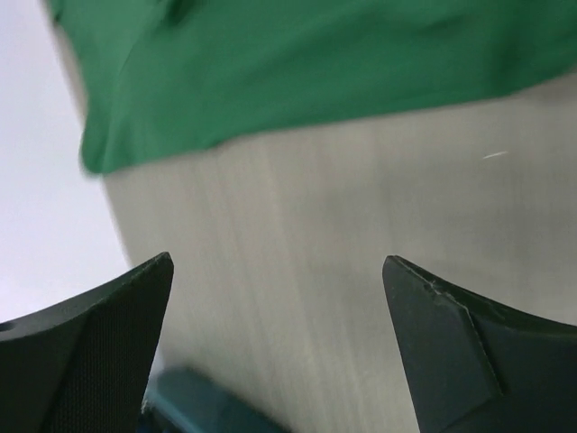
Is the surface at (516, 59) more remote from the camera than the surface at (188, 81)?
=> No.
i need the depth for the surface at (25, 244)
Measure in inches. A rough figure will do.
=> 18 inches.
checking depth order, the surface at (337, 361) or the surface at (76, 32) nearer the camera?
=> The surface at (337, 361).
What's the camera depth reading for the surface at (396, 105)? Measure in inches. A rough figure will do.
=> 7 inches.
Find the depth of the surface at (21, 208). Measure in inches. A rough figure will do.
=> 18 inches.
